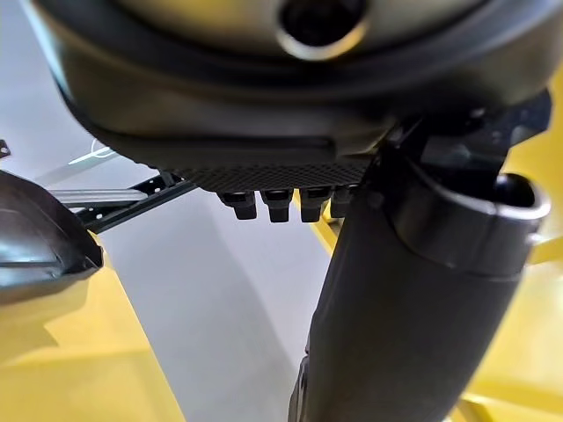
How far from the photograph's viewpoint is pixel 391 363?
0.067 m

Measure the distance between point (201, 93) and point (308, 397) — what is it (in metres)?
0.091

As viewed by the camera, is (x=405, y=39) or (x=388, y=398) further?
(x=388, y=398)

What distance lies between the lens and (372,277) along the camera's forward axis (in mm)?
63

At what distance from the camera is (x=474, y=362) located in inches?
2.52

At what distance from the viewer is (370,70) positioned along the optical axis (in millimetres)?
48

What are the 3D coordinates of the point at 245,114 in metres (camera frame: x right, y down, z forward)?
(-0.010, -0.021, 0.054)

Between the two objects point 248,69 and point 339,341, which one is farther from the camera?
point 339,341

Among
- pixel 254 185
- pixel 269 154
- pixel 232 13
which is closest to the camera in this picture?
pixel 232 13

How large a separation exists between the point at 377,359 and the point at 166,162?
71 millimetres

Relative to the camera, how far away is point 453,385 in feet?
0.217

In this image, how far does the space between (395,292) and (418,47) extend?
4.9 centimetres

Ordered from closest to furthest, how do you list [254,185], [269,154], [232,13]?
[232,13] < [269,154] < [254,185]

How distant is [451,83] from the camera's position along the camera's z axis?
0.158 feet

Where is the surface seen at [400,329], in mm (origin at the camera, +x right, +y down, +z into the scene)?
(25, 26, 64)

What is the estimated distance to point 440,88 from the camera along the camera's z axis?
0.161 ft

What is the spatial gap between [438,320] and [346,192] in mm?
68

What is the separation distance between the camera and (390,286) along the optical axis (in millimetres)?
62

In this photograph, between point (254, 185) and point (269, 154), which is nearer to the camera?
point (269, 154)

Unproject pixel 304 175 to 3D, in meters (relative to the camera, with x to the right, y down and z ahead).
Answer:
(0.003, -0.013, 0.077)

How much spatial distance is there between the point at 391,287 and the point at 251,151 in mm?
45

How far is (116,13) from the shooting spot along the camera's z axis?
0.041 m

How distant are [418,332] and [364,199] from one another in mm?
34
